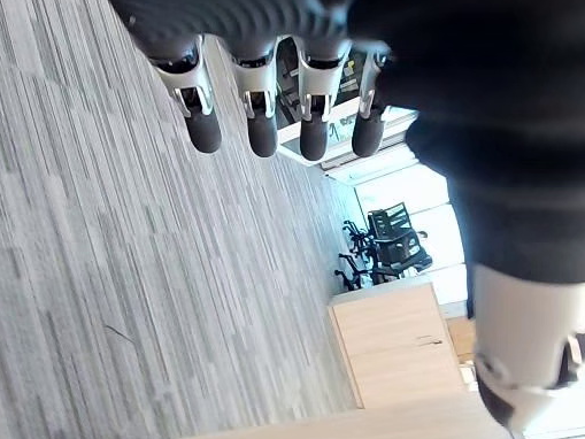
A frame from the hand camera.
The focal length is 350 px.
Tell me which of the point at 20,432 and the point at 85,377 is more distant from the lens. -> The point at 85,377
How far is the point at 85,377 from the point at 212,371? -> About 539mm
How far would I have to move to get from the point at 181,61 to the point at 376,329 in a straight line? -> About 2773mm
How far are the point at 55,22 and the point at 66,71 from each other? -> About 173mm
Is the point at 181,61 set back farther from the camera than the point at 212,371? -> Nope
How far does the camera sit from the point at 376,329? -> About 2658mm
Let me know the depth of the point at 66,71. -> About 1088mm
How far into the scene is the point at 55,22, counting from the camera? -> About 1109mm
